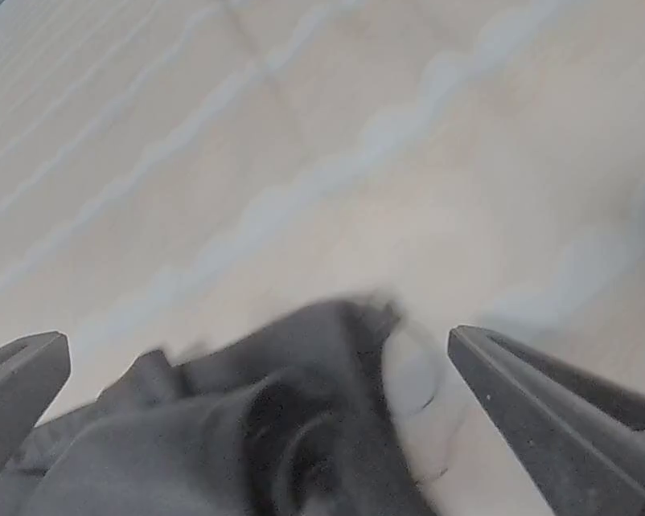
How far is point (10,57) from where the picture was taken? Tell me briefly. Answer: Roughly 0.472m from the viewpoint.
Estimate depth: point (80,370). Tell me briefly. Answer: The camera is 0.184m from point (80,370).
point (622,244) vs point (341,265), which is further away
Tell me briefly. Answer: Point (341,265), it's more distant.
